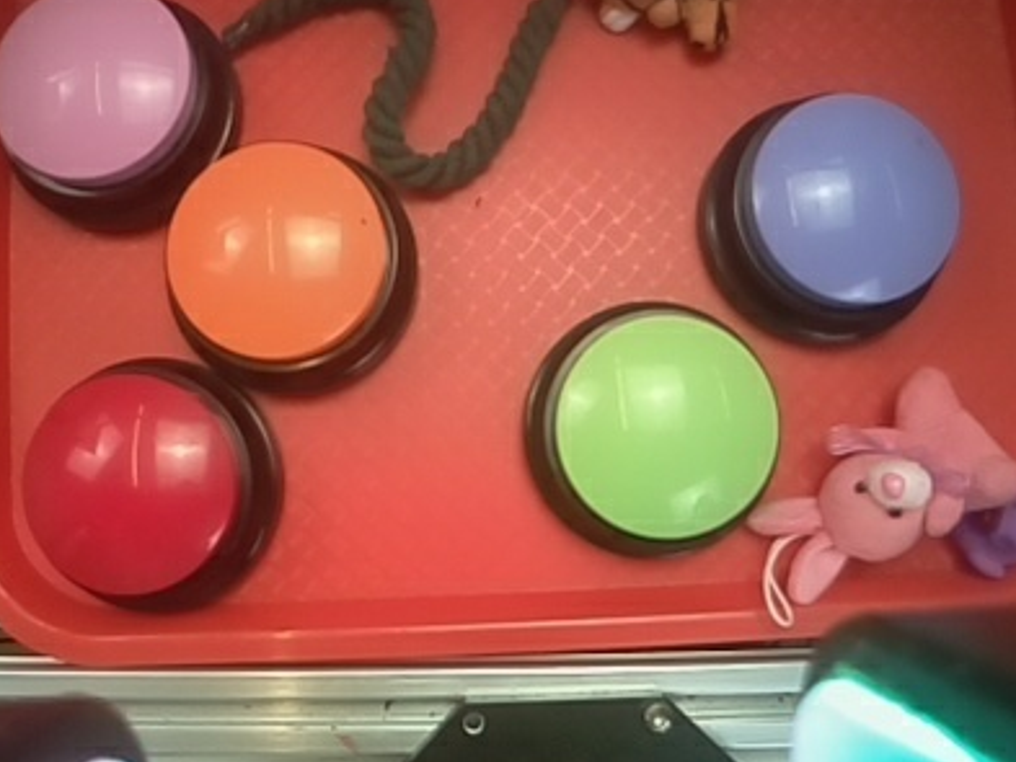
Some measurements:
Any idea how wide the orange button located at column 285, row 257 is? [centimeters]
I'd estimate 8.1 centimeters.

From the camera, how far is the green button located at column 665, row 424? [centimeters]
Maybe 26.9 centimeters.

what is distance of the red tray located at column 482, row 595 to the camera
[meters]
About 0.294 meters.

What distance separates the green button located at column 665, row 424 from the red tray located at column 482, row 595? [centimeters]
8.6 centimeters or so.

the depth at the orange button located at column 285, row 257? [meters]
About 0.273 meters from the camera.

